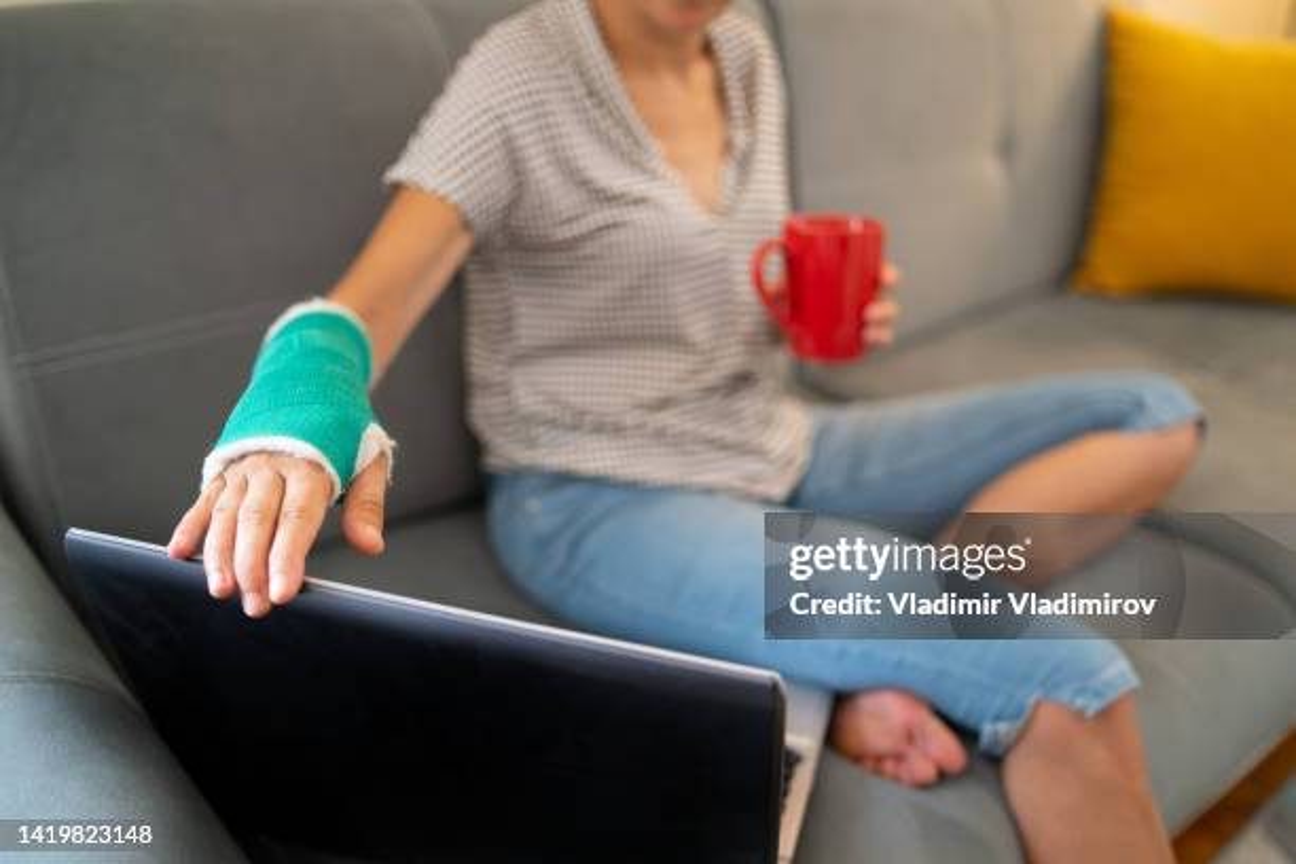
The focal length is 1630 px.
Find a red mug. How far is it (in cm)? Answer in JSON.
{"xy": [824, 282], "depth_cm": 122.4}
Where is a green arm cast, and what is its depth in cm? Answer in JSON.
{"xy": [308, 397], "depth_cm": 91.6}
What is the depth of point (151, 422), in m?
1.169
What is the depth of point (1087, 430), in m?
1.302
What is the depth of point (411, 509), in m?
1.329
